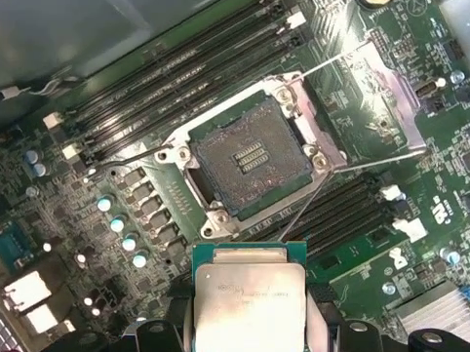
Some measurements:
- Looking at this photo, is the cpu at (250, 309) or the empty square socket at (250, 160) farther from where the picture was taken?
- The empty square socket.
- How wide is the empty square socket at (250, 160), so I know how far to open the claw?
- 59 mm.
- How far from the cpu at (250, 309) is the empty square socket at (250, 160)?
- 111 mm.
